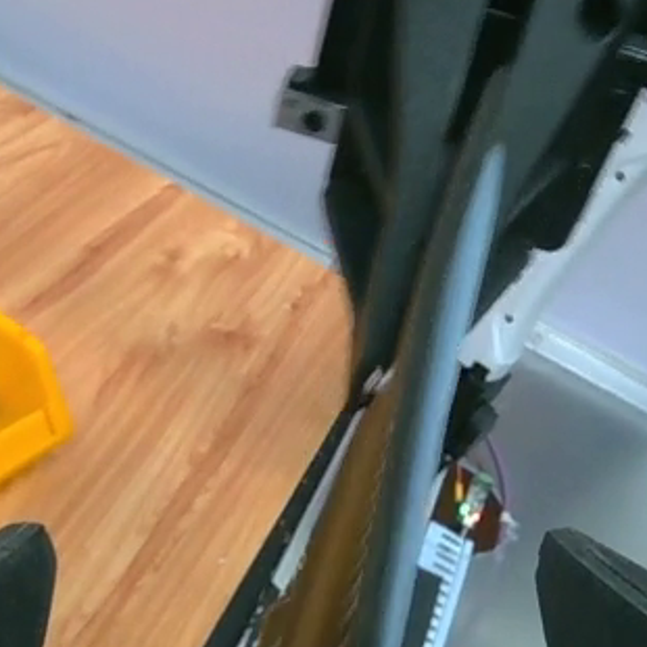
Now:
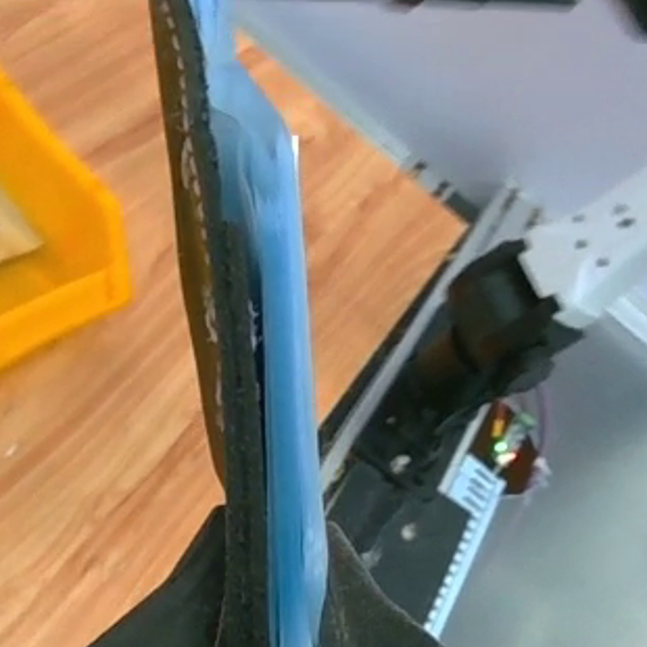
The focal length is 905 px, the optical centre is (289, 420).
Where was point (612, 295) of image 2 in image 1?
[521, 343]
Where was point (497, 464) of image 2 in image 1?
[463, 526]
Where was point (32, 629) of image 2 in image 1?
out of view
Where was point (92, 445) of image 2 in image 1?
hidden
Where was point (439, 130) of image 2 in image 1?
hidden
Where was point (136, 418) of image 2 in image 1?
[94, 542]
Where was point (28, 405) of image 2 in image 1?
out of view
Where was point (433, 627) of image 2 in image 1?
out of view
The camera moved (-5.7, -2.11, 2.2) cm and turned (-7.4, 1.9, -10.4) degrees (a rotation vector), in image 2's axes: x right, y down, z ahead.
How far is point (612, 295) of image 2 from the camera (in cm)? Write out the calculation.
Same point in image 1: (521, 343)
Lens distortion: small
Corrected for the turn = (521, 343) rotated by (7.4, -1.9, 10.4) degrees = (514, 266)
Shift in x = 514 - 612 = -98 px
Pixels from centre = 514 - 289 = 225 px
Depth = (focal length × move right - pixels from centre × move ahead) / shift = (905 × (-5.7) - 225 × 2.2) / (-98) = (-5158.5 - 495) / (-98) = -5653.5 / (-98) = 57.7 cm
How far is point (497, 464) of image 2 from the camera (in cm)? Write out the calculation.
Same point in image 1: (463, 526)
Lens distortion: small
Corrected for the turn = (463, 526) rotated by (7.4, -1.9, 10.4) degrees = (420, 435)
Shift in x = 420 - 497 = -77 px
Pixels from centre = 420 - 289 = 131 px
Depth = (focal length × move right - pixels from centre × move ahead) / shift = (905 × (-5.7) - 131 × 2.2) / (-77) = (-5158.5 - 288.2) / (-77) = -5446.7 / (-77) = 70.7 cm
